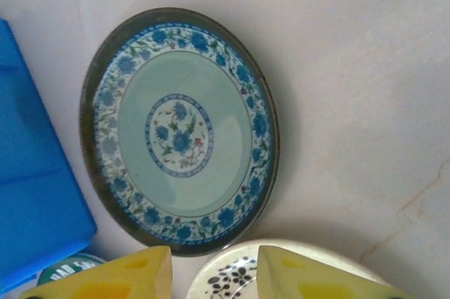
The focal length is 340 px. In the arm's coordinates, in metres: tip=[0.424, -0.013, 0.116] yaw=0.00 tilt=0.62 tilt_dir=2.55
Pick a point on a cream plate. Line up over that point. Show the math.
Cream plate: pixel (225, 297)
Going straight down, the gripper lands at: (309, 185)
Gap right in the image ≈ -0.049 m
Gap up in the image ≈ -0.080 m
Image right, in the arm's axes = (cos(yaw), sin(yaw)) = (cos(0.00), sin(0.00)) = (1.000, 0.000)
Image up, in the arm's axes = (-sin(yaw), cos(yaw)) = (0.000, 1.000)
Move = gap right * image right + gap up * image up = -0.049 * (1.000, 0.000) + (-0.080) * (0.000, 1.000) = (-0.049, -0.080) m
Goal = tip + move = (0.424, -0.013) + (-0.049, -0.080) = (0.375, -0.093) m
Distance to move = sqrt((-0.049)^2 + (-0.080)^2) = 0.094 m
Lined up to begin with (within 0.02 m)? 0.094 >= 0.02, so no
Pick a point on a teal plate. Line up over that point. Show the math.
Teal plate: pixel (181, 126)
Going straight down, the gripper lands at: (309, 185)
Gap right in the image ≈ -0.081 m
Gap up in the image ≈ 0.028 m
Image right, in the arm's axes = (cos(yaw), sin(yaw)) = (cos(0.00), sin(0.00)) = (1.000, 0.000)
Image up, in the arm's axes = (-sin(yaw), cos(yaw)) = (0.000, 1.000)
Move = gap right * image right + gap up * image up = -0.081 * (1.000, 0.000) + 0.028 * (0.000, 1.000) = (-0.081, 0.028) m
Goal = tip + move = (0.424, -0.013) + (-0.081, 0.028) = (0.343, 0.015) m
Distance to move = sqrt((-0.081)^2 + 0.028^2) = 0.086 m
Lined up to begin with (within 0.02 m)? 0.086 >= 0.02, so no
